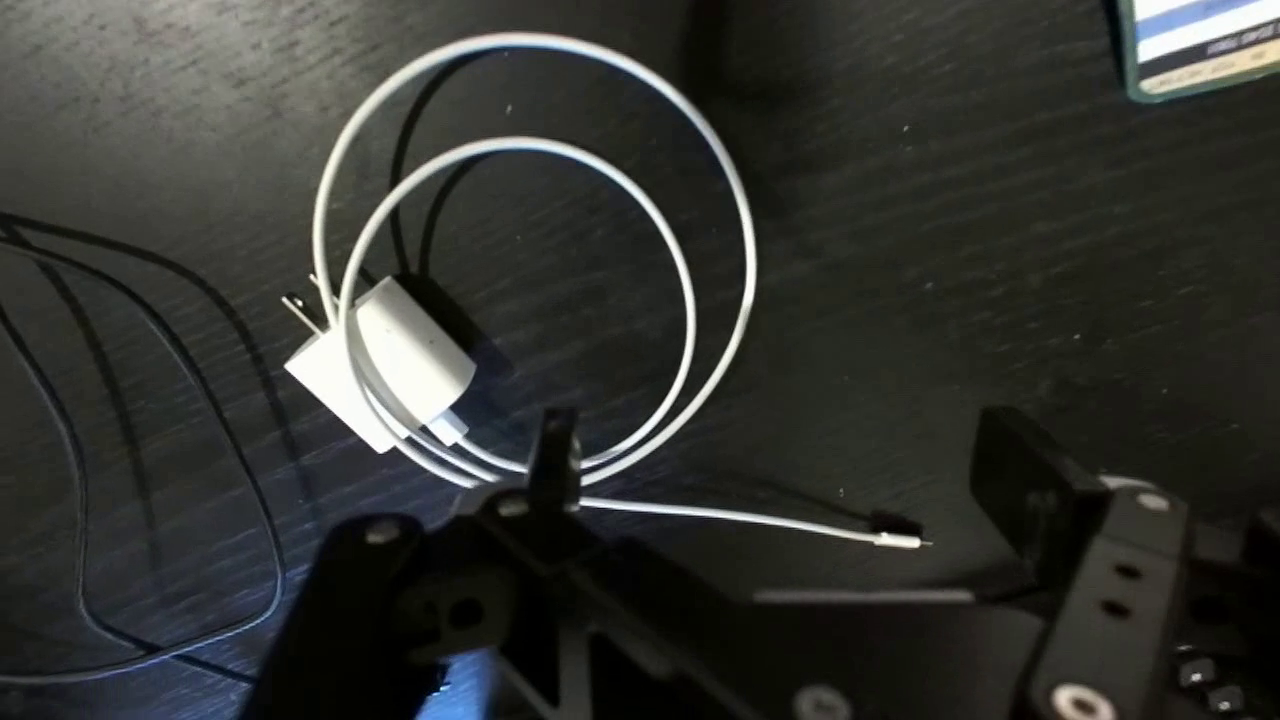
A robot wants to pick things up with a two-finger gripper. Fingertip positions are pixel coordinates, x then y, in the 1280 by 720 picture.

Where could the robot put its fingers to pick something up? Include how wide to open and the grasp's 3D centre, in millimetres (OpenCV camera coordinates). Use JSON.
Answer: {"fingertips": [[288, 225], [445, 271]], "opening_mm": 50, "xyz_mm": [-89, -37, 237]}

